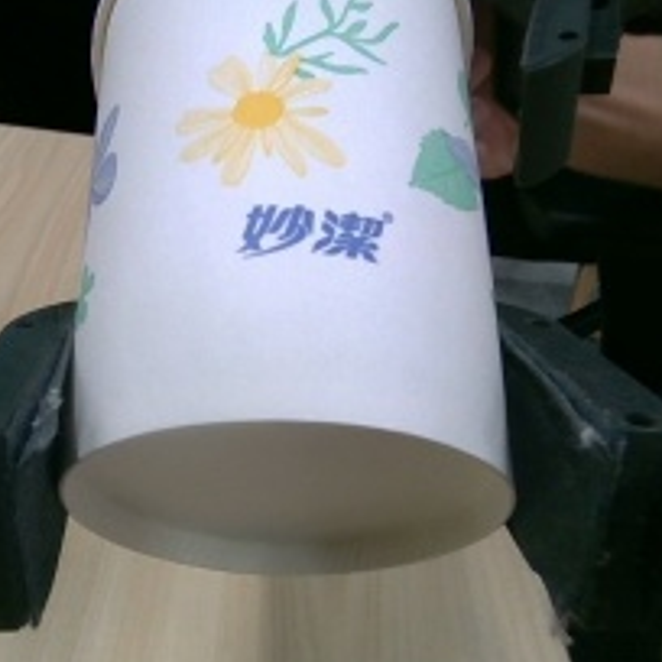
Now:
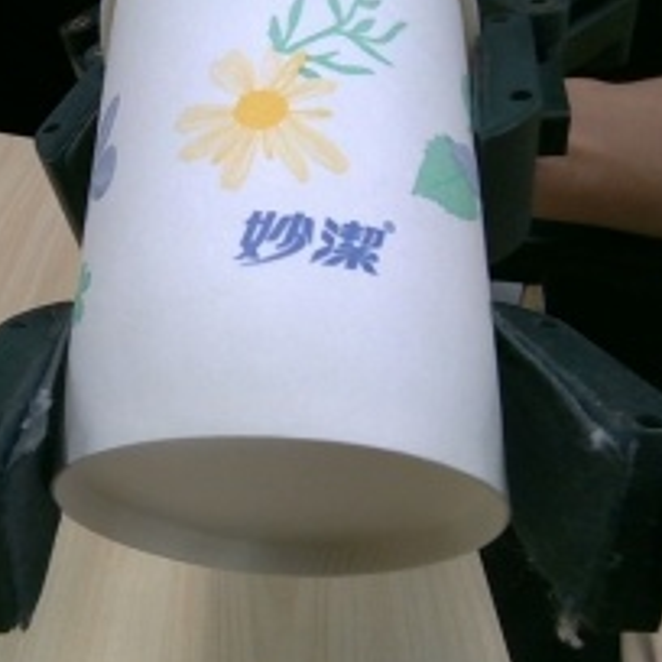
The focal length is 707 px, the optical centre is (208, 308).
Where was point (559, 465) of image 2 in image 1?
on the gripper
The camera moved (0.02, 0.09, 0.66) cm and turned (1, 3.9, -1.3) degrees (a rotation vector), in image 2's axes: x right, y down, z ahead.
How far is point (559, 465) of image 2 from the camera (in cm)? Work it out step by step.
Same point in image 1: it moves with the camera, so can't triangulate
Depth by eye: about 7.1 cm
